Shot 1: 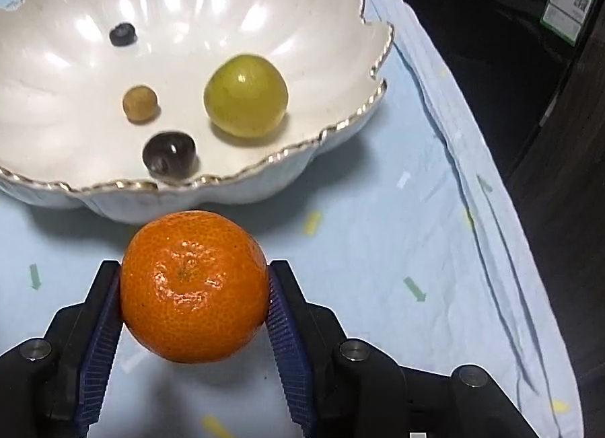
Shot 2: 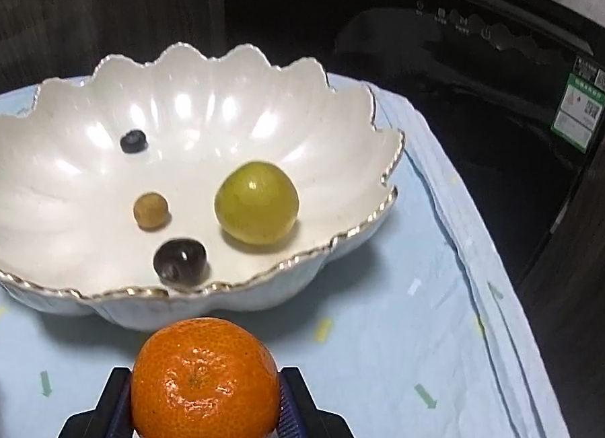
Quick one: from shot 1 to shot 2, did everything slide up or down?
down

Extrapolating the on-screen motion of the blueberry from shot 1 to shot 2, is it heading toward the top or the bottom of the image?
the bottom

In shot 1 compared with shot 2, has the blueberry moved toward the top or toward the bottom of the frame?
toward the top

